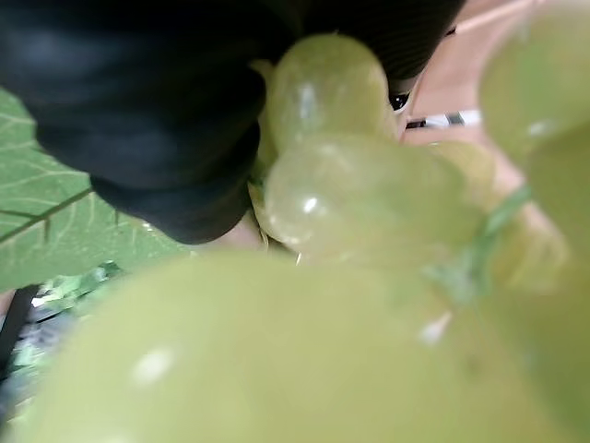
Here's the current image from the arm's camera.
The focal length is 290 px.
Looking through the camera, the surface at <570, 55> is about 11 cm away.
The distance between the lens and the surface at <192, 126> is 6 cm.
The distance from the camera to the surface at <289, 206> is 8 cm.
